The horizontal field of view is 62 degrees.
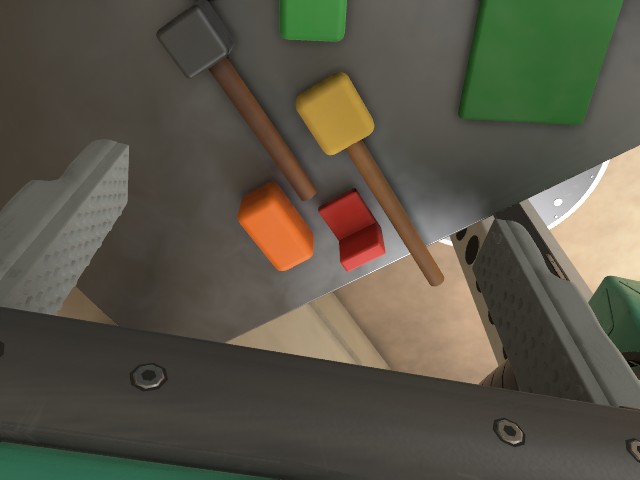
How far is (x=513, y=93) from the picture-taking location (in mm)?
529

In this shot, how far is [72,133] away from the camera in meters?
0.57

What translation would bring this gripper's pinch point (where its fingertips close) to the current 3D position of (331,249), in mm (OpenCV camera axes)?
(16, 21, 480)

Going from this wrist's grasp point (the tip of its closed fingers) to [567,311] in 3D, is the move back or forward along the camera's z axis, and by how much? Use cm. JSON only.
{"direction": "back", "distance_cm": 3.6}

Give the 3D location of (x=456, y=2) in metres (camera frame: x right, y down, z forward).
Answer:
(0.127, -0.221, 0.496)

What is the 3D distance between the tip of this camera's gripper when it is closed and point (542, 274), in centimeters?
6.8

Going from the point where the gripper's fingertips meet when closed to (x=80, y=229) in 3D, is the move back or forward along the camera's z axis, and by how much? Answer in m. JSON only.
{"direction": "back", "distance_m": 0.041}

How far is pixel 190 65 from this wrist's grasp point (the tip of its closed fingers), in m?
0.37

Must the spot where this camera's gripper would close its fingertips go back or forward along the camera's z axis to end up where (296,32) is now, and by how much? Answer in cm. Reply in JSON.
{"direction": "forward", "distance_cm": 31.4}

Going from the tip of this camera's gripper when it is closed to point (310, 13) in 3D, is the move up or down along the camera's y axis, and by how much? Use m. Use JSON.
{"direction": "up", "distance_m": 0.190}

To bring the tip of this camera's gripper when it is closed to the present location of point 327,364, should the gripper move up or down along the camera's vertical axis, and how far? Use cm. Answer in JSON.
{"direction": "down", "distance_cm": 2.8}

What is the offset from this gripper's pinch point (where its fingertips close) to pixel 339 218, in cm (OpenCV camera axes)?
(2.5, -1.5, 44.3)

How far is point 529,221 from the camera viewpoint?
119.5cm

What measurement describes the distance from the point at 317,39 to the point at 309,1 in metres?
0.03

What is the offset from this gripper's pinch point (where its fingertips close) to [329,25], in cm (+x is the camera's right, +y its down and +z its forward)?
(1.1, -18.2, 31.0)

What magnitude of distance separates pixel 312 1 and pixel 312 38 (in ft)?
0.10

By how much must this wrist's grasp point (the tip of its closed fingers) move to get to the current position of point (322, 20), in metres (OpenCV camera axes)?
(0.005, -0.185, 0.308)

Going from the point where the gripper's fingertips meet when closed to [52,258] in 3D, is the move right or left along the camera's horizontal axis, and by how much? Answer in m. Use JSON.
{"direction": "left", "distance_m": 0.053}

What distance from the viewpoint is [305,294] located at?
0.68 metres

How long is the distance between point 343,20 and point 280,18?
2.21 inches
